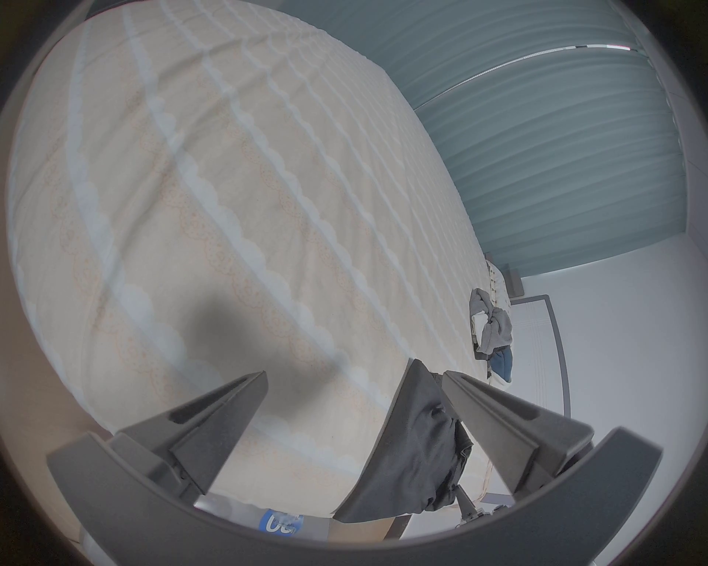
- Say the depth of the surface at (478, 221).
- 135.1 cm.
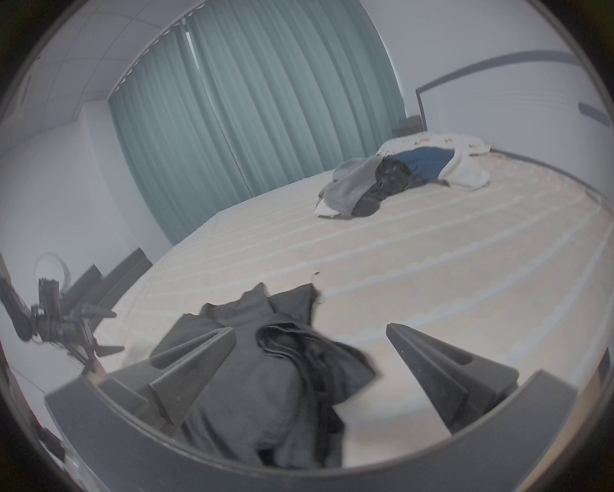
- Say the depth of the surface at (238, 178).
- 156.0 cm.
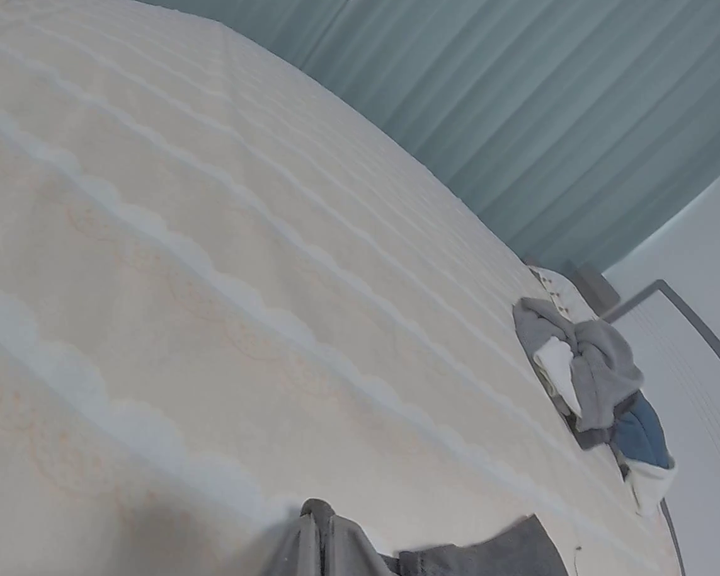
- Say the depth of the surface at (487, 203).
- 146.3 cm.
